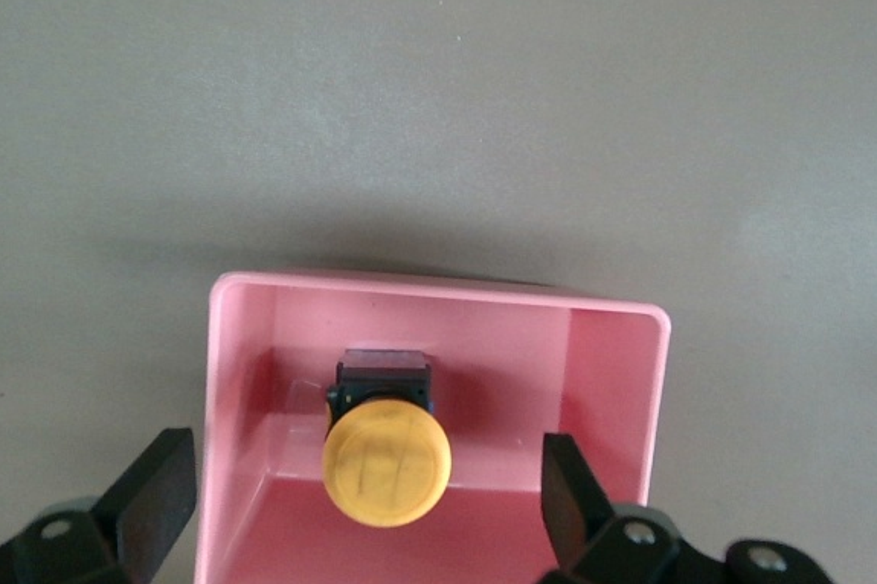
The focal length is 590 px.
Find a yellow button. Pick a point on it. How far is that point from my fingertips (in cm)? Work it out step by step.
Where the fingertips would meet: at (373, 447), depth ≈ 16.4 cm
Yellow button: at (386, 450), depth ≈ 17.4 cm
Ahead = object depth - fingertip depth = 17.4 - 16.4 = 1.0 cm
Right of the fingertips ≈ 0.3 cm
Down from the fingertips ≈ 0.5 cm
Total distance = √(ahead² + right² + down²) = √(1.0² + 0.3² + 0.5²) = 1.2 cm
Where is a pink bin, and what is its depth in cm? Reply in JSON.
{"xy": [533, 360], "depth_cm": 25.6}
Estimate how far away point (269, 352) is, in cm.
24.2
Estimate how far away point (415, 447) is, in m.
0.174
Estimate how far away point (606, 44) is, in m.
0.248
